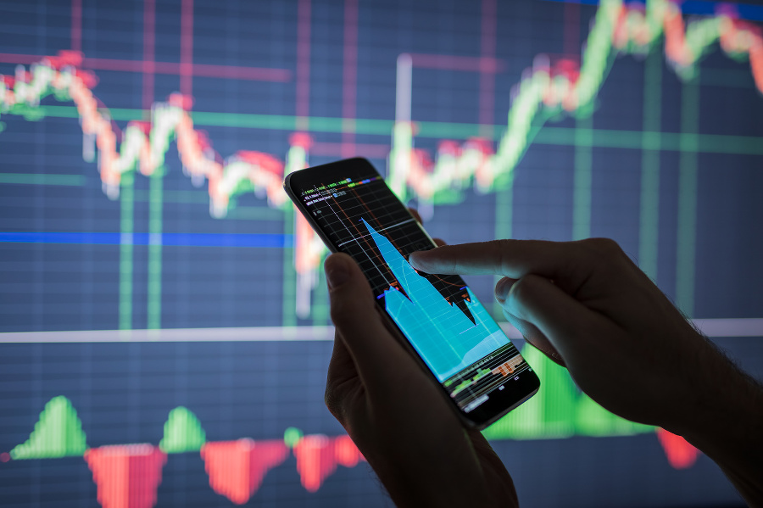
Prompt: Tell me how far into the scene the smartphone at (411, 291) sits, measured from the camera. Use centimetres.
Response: I'd say 25.2 cm.

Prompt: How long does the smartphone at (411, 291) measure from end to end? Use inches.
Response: It's about 5.7 in long.

